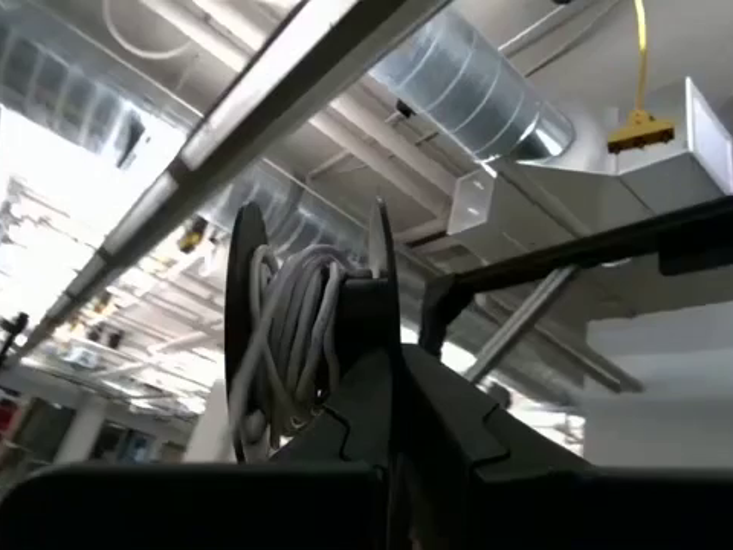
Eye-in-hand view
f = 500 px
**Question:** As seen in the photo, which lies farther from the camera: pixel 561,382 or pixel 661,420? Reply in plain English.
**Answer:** Pixel 561,382 is further.

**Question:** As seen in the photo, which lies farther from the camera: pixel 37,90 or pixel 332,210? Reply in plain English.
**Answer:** Pixel 332,210 is further.

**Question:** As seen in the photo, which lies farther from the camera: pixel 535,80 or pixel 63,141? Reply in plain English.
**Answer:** Pixel 63,141 is further.

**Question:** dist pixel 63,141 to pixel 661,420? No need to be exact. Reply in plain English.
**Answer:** Estimated: 3.8m.

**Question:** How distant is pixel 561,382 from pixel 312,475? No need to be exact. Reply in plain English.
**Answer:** It's about 4.0m.

